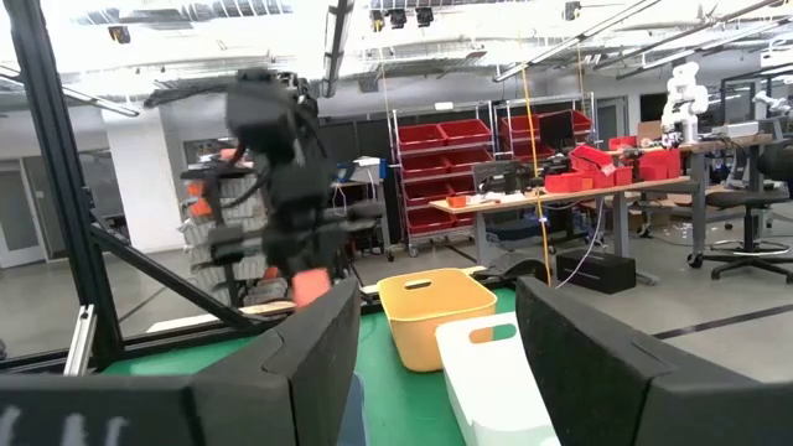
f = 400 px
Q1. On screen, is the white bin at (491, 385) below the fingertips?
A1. Yes.

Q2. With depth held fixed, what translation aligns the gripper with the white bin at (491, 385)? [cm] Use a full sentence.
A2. In the plane at right angles to the fingers, the tool must move to align with the white bin by 8.5 centimetres right and 24.0 centimetres down.

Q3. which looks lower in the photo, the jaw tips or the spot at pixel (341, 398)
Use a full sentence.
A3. The spot at pixel (341, 398) is lower in the photo.

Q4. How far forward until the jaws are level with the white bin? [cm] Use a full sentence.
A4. Along the tool axis, the white bin sits beyond the tool tip by 23.0 centimetres.

